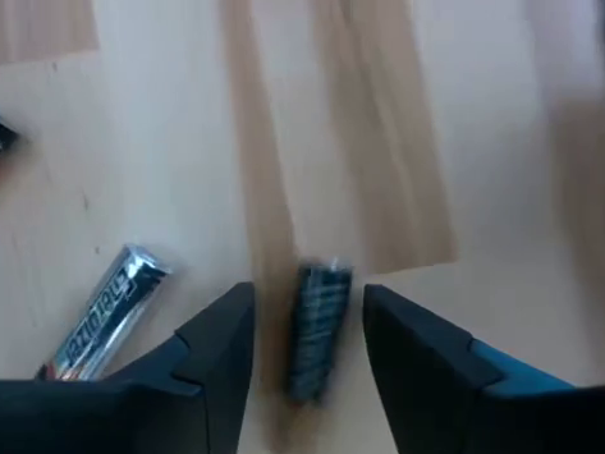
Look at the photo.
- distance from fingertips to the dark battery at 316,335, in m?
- Distance is 0.008 meters.
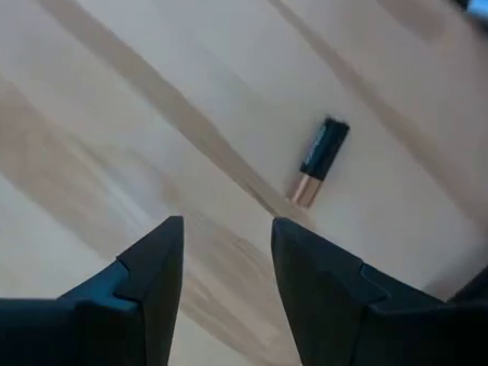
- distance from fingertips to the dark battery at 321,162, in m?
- Distance is 0.098 meters.
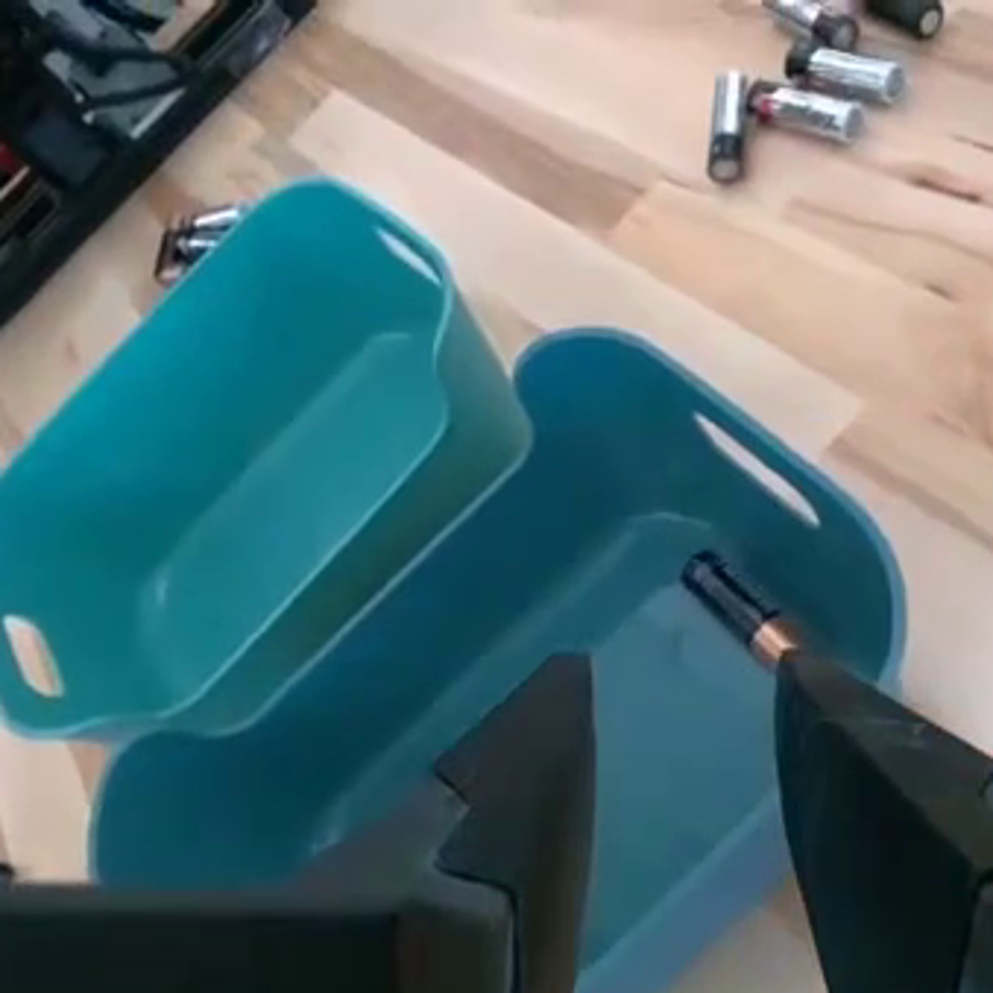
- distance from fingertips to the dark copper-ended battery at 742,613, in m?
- Distance is 0.173 meters.
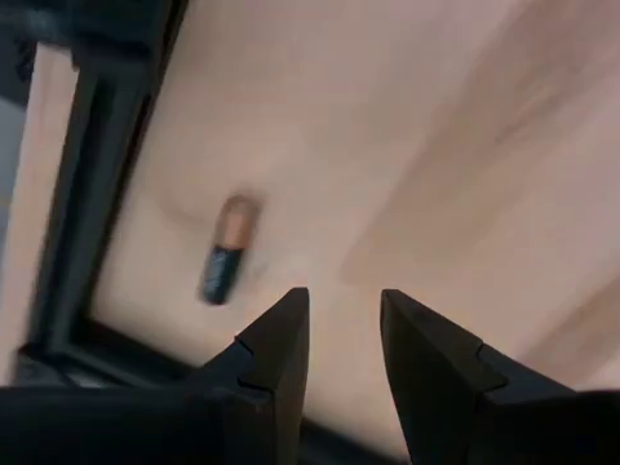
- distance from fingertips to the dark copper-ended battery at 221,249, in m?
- Distance is 0.088 meters.
